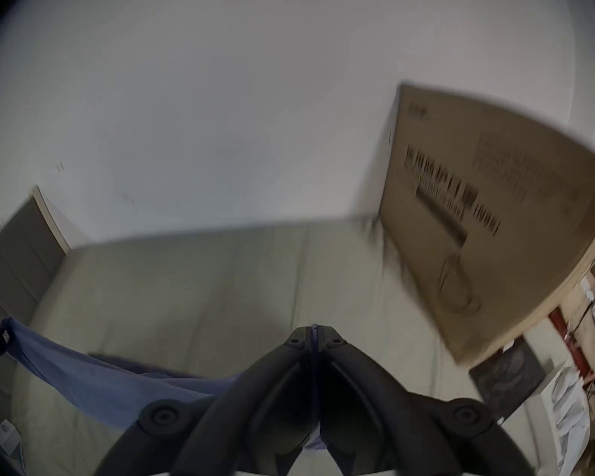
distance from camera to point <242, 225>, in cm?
65.3 centimeters
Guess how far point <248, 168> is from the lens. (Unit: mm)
614 millimeters
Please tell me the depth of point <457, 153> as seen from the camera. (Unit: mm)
324 millimeters
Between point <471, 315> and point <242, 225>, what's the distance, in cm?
64.3 centimeters
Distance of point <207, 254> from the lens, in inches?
22.0 inches
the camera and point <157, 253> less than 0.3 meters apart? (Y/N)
N
